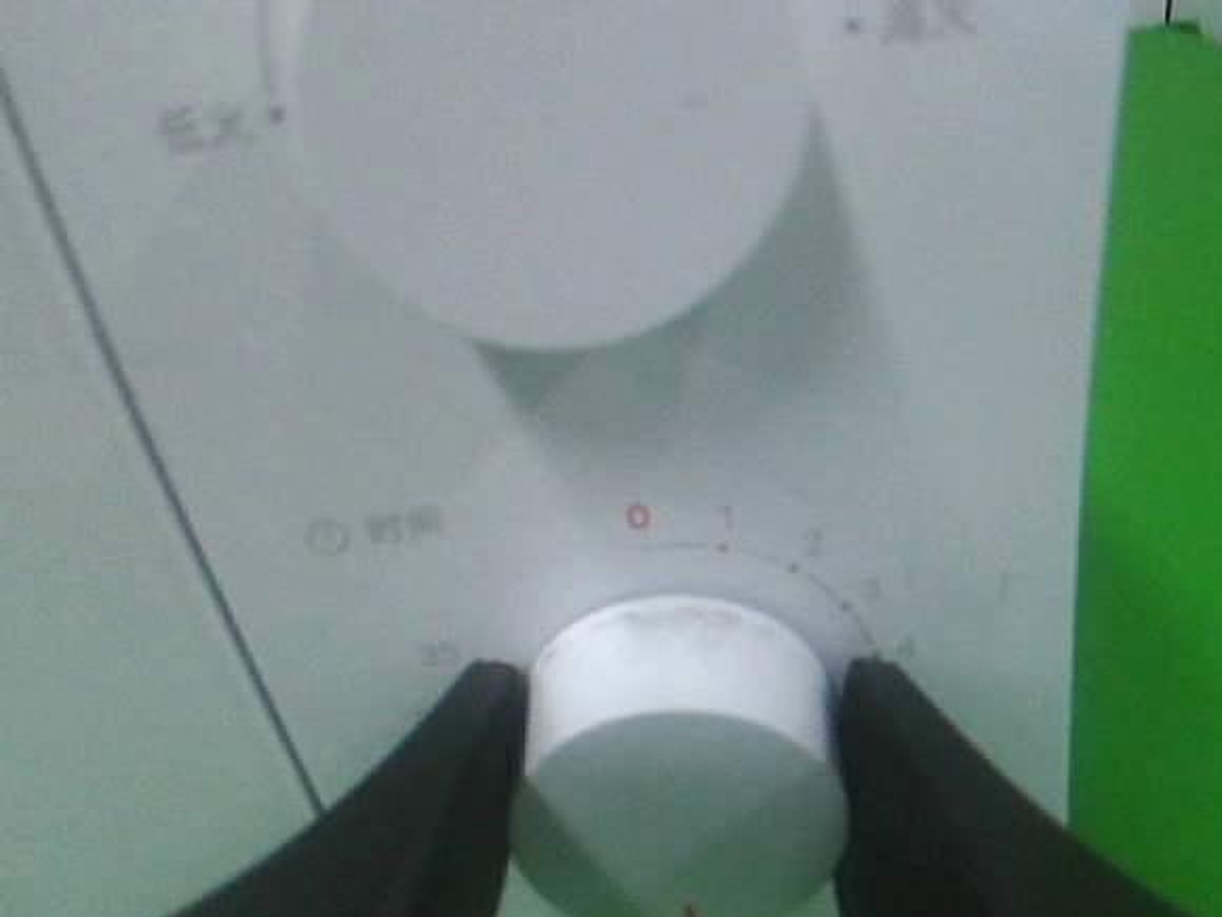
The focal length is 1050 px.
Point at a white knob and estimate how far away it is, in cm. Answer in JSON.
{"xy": [550, 169], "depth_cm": 7.8}
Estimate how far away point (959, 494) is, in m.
0.11
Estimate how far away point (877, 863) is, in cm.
10.2
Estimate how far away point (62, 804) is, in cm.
12.5
